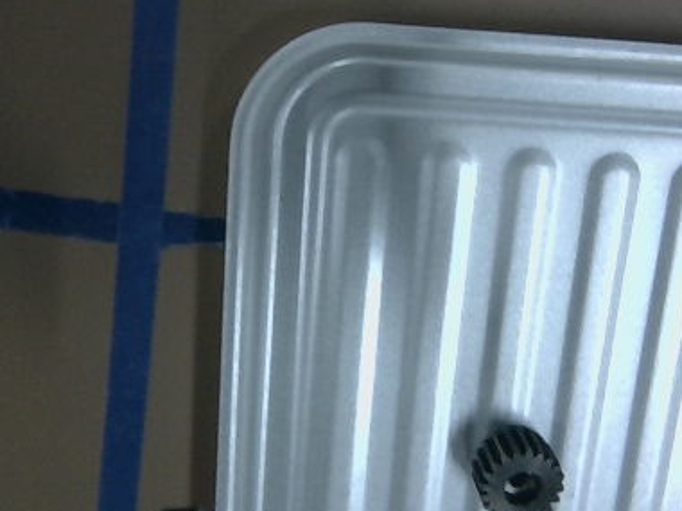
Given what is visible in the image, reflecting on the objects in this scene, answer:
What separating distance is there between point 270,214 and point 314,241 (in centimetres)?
1.3

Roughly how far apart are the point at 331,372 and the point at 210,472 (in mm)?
42

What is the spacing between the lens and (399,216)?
19.9 centimetres

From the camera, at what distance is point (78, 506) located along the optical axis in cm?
22.4

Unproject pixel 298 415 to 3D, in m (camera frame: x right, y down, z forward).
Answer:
(-0.010, 0.040, 0.213)

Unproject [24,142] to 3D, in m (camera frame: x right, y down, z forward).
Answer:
(-0.073, -0.026, 0.197)

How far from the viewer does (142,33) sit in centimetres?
19.0

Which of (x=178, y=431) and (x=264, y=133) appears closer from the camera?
(x=264, y=133)

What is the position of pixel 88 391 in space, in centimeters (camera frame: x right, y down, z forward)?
(-6.3, 3.4, 21.5)

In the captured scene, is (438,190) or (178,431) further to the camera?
(178,431)

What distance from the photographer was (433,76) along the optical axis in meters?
0.189

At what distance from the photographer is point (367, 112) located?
19.2cm

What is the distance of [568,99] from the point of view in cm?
19.1

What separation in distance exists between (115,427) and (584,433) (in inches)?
4.71

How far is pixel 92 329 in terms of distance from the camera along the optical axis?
210 mm

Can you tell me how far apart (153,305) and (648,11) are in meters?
0.137

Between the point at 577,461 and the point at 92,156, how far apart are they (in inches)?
5.64

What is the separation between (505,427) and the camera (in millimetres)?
214

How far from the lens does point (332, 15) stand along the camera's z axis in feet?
0.616

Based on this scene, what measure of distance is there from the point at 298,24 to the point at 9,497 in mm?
142

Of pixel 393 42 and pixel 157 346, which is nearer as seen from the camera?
pixel 393 42
